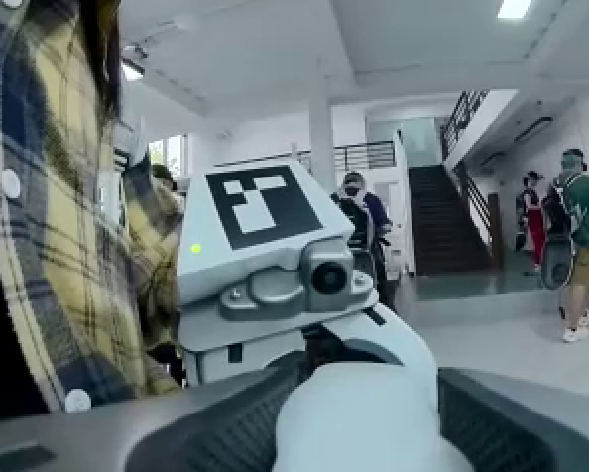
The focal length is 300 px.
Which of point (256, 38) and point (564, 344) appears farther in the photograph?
point (256, 38)

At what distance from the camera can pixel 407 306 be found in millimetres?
3028

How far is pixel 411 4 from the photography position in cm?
183.9

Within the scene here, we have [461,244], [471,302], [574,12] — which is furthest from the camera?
[461,244]

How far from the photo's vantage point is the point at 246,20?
2119 millimetres

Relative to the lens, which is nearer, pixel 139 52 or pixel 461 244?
pixel 139 52

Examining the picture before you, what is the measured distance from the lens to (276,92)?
3357mm

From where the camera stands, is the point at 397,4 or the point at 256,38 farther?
the point at 256,38

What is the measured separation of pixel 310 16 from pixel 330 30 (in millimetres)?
198

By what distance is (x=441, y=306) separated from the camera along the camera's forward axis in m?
2.898

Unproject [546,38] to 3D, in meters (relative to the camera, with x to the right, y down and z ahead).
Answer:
(2.222, -1.861, 1.808)

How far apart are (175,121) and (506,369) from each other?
15.014ft

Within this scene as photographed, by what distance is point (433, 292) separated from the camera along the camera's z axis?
130.81 inches

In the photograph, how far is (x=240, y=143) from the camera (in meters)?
5.164

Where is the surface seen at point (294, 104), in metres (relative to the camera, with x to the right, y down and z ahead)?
(-0.044, -1.531, 3.368)

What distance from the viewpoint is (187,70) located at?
2.808 m

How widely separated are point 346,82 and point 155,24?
195.7cm

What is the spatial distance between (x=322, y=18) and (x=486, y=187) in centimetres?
457.1

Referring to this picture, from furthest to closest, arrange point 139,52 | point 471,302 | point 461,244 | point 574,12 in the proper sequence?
point 461,244 > point 471,302 > point 139,52 > point 574,12

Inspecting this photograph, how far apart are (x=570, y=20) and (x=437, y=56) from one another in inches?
52.44

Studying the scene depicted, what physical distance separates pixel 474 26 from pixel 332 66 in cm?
145.7

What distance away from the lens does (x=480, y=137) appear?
3.891 metres

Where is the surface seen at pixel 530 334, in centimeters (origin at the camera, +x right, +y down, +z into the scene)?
(204.6, 93.0, 209.1)
